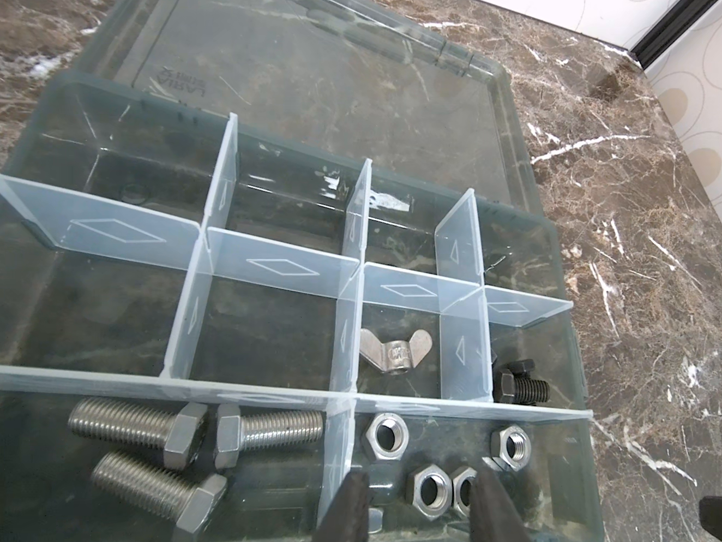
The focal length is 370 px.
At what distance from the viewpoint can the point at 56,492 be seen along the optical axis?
6.86 inches

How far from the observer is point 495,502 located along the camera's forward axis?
2.93 inches

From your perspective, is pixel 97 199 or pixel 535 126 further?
pixel 535 126

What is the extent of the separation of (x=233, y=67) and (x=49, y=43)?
0.10 metres

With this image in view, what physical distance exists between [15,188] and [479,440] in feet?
0.84

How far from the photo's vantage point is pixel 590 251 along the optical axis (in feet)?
1.08

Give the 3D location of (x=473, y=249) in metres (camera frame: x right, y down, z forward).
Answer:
(0.070, -0.012, 0.218)

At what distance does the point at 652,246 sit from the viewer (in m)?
0.36

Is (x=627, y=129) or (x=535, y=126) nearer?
(x=535, y=126)

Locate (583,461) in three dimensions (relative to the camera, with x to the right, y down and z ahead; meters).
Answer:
(0.131, 0.105, 0.195)

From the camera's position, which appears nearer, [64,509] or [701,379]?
[64,509]

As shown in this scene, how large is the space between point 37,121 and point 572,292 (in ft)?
1.17

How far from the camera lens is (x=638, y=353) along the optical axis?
0.30 metres

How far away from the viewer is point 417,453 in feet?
0.71

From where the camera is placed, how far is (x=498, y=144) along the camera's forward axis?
1.133 ft

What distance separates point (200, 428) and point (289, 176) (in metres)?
0.14

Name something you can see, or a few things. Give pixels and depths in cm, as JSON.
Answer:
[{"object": "pale dividers", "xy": [126, 228], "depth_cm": 18.7}, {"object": "wing nut", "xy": [394, 351], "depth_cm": 21.8}, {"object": "box", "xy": [588, 468], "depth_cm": 19.2}]

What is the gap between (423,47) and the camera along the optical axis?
0.36 metres
